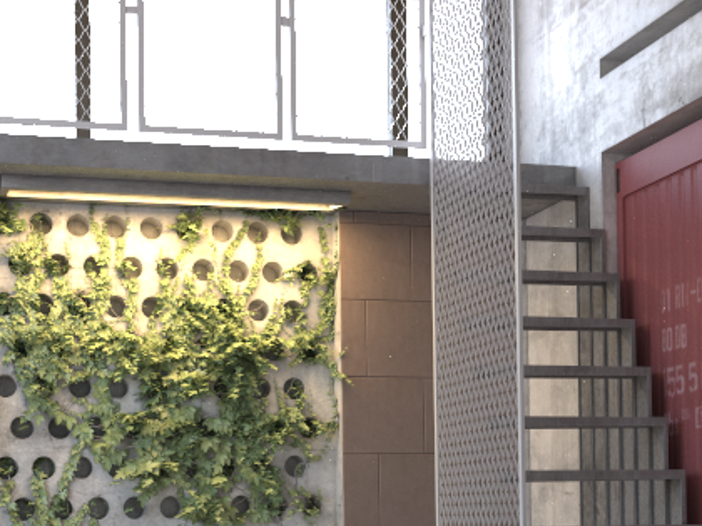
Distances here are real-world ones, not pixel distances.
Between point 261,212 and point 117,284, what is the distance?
1051 millimetres

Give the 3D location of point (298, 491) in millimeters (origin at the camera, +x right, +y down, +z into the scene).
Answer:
(-342, 1472, 9379)

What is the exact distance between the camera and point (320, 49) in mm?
10043

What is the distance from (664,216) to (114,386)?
3625mm

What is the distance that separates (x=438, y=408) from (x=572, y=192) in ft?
5.17

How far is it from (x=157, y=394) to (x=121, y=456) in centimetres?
46

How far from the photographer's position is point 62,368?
9094mm

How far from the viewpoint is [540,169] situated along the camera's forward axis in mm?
9206

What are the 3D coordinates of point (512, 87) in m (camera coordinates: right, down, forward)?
(0.82, -0.87, 7.66)

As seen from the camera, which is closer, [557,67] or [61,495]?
[61,495]

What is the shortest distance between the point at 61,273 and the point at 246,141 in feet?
4.94

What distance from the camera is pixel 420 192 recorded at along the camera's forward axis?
9207mm

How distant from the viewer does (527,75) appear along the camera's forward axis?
1013 centimetres

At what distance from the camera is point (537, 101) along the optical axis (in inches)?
391

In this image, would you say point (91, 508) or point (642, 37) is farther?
point (91, 508)

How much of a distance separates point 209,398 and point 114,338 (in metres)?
0.71

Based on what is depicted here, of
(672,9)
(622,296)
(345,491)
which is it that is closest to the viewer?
(672,9)

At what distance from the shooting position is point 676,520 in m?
7.76

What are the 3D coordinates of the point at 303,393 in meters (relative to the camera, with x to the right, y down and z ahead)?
(-0.31, 0.85, 9.58)

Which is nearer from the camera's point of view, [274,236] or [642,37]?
[642,37]

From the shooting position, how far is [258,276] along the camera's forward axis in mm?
9629

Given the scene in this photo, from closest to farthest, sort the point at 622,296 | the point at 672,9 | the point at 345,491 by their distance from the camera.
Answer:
the point at 672,9 < the point at 622,296 < the point at 345,491

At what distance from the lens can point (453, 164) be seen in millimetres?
8493
